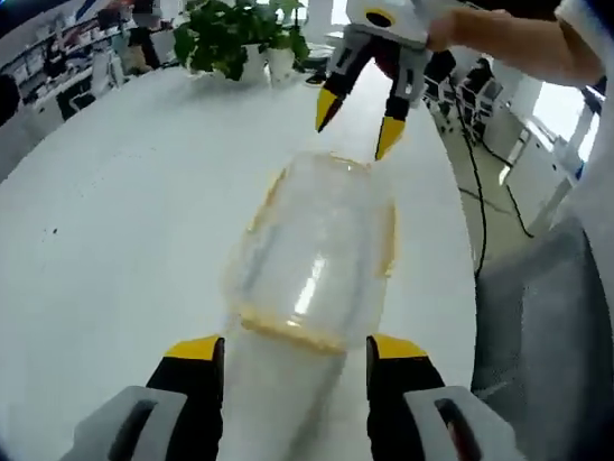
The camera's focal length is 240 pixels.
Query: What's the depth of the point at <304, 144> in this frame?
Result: ~40.5 centimeters
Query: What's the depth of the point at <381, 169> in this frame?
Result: ~39.5 centimeters
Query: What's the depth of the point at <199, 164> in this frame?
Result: ~33.1 centimeters
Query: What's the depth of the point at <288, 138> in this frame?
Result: ~41.1 centimeters
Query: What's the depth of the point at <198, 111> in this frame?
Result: ~44.9 centimeters
